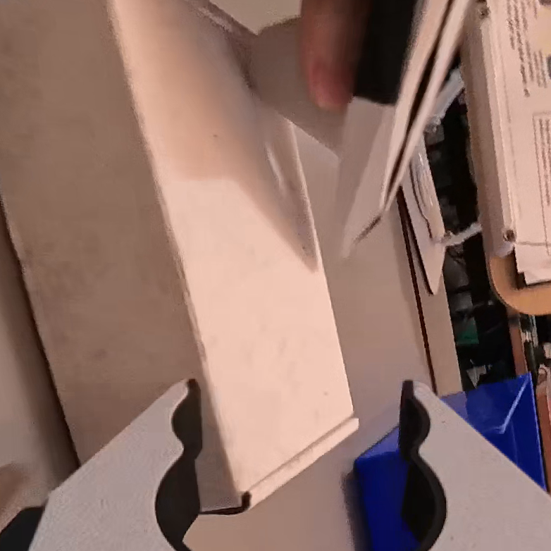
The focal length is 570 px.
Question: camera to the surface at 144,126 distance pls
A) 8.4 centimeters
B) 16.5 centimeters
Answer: B)

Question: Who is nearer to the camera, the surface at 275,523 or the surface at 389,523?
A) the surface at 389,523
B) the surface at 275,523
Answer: B)

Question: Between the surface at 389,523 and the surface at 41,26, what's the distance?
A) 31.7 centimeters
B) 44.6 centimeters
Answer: A)

